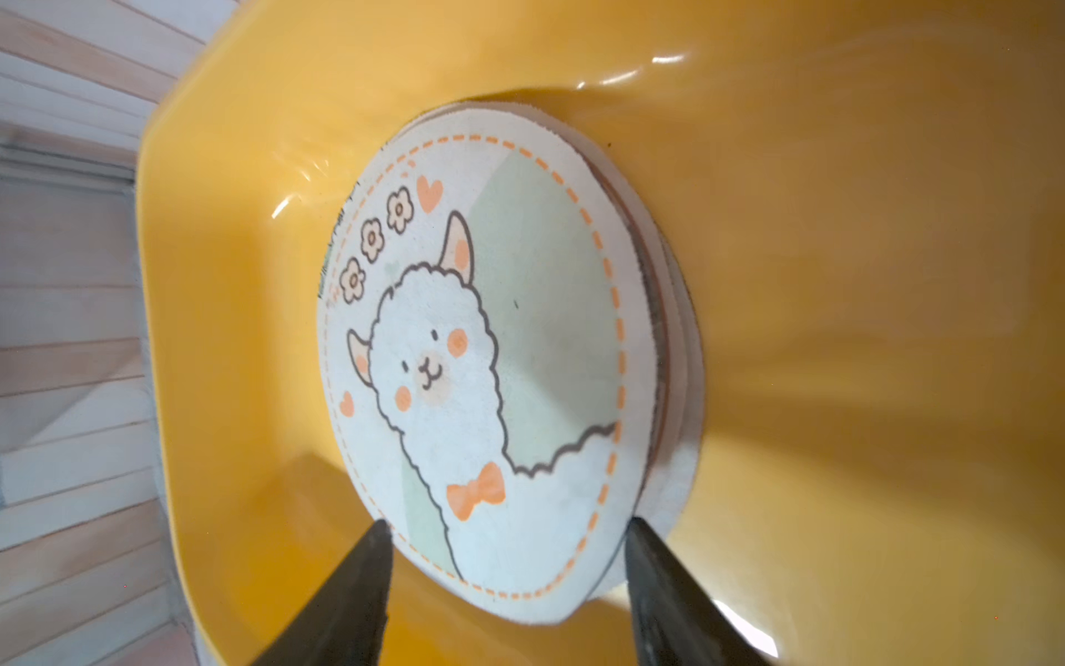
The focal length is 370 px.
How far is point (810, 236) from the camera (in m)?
0.09
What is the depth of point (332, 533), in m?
0.23
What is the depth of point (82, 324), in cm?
50.1
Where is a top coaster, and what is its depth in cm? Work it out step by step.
Pixel: (490, 343)
Edge pixels: (481, 607), (498, 110)
Size in the image = √((498 - 481)² + (607 - 110)²) = 497 px
Actual size ≈ 16.9 cm
Depth = focal length × actual size / size in the image = 370 × 16.9 / 497 = 12.6 cm
